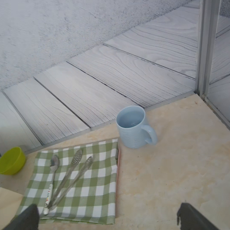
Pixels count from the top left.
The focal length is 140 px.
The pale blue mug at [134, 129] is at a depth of 14.6 inches.
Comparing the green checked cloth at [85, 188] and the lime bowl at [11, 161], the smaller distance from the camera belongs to the green checked cloth.
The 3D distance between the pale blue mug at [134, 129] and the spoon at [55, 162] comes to 11.8 inches.
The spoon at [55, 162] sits 18.7 inches from the camera.
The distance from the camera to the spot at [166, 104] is 19.7 inches.
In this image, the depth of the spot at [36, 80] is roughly 17.8 inches.
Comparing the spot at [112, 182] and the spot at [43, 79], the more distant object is the spot at [43, 79].
